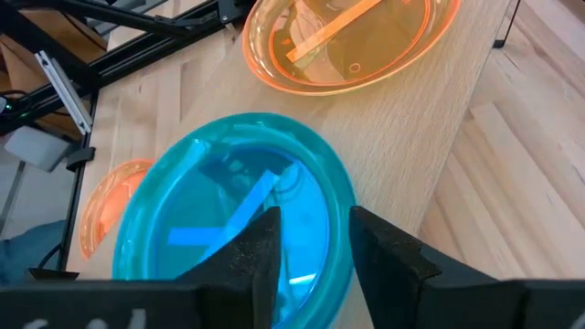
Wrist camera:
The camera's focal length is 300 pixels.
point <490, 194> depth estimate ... 27.6 cm
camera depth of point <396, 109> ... 18.3 cm
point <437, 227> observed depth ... 28.0 cm
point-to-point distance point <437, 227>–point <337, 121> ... 16.4 cm
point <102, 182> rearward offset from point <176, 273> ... 28.4 cm
